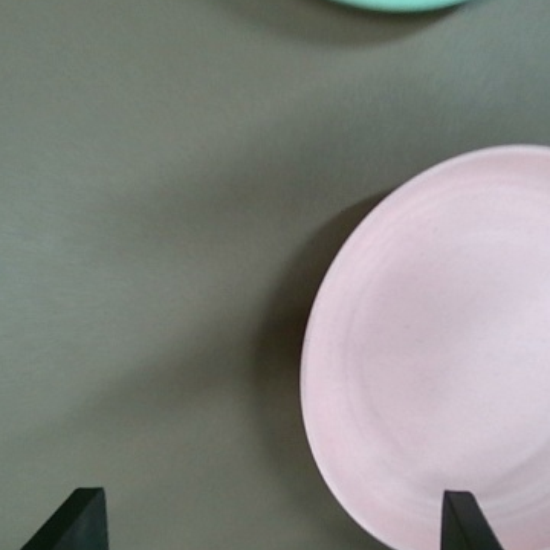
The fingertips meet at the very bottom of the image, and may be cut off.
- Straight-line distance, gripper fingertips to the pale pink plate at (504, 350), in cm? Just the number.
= 18
